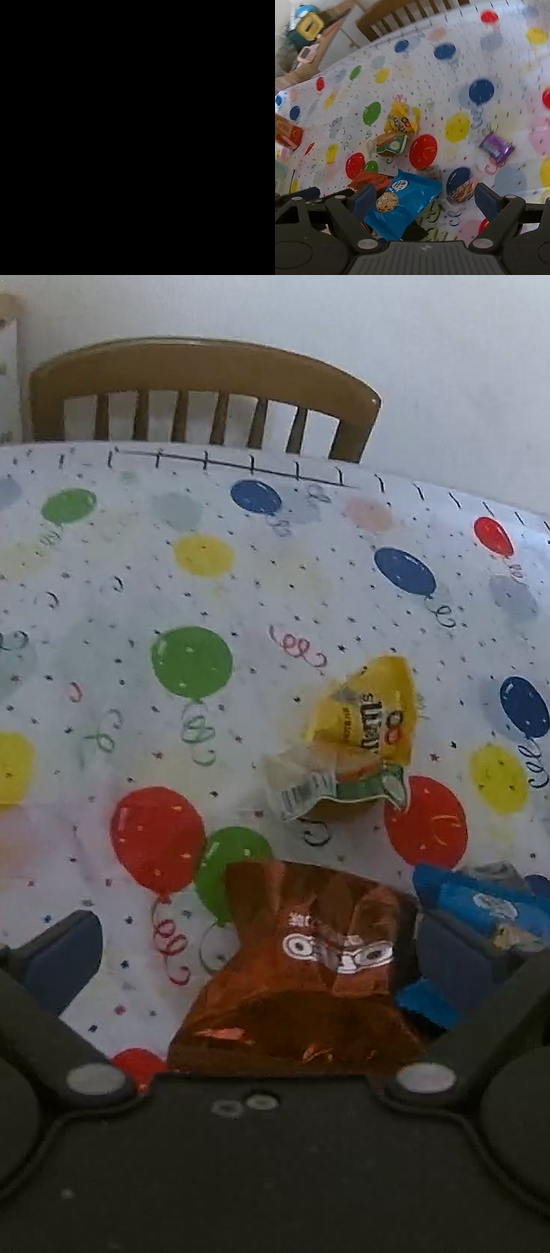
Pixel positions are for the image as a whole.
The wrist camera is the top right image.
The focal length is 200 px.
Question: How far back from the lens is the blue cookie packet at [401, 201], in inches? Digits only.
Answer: 7.6

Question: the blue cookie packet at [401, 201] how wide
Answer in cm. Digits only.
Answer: 4.3

